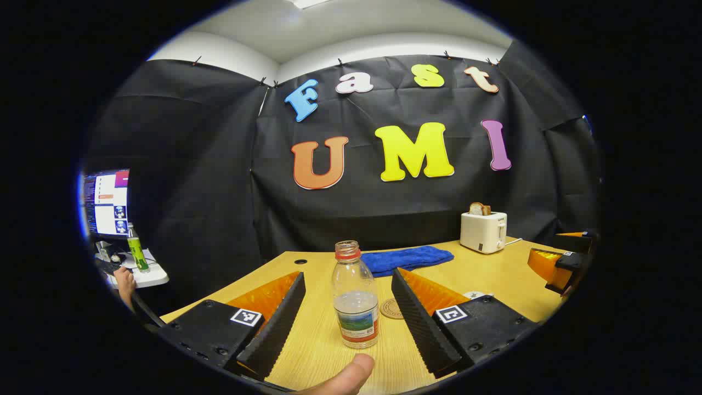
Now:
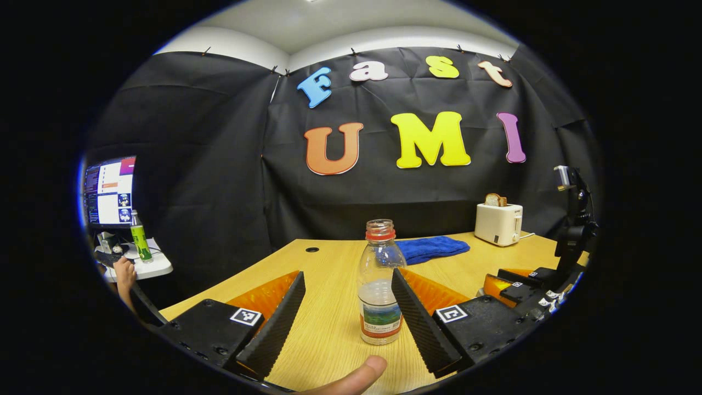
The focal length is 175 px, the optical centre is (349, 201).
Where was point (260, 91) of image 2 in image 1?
[248, 104]
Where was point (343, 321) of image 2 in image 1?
[327, 326]
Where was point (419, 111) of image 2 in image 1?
[402, 123]
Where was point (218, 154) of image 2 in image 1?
[208, 169]
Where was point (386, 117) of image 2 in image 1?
[370, 130]
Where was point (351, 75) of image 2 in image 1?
[337, 88]
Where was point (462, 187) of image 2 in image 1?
[446, 197]
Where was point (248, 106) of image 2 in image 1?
[237, 120]
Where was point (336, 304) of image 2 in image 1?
[321, 313]
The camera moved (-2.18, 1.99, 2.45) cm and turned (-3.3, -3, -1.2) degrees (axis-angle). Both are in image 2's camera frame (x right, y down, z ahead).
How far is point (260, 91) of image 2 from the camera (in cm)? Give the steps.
Match in image 1: (248, 104)
Lens distortion: too large to triangulate
Estimated depth ≈ 79.7 cm
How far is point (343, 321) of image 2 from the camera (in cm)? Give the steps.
Match in image 1: (327, 326)
Lens distortion: too large to triangulate
Estimated depth ≈ 23.5 cm
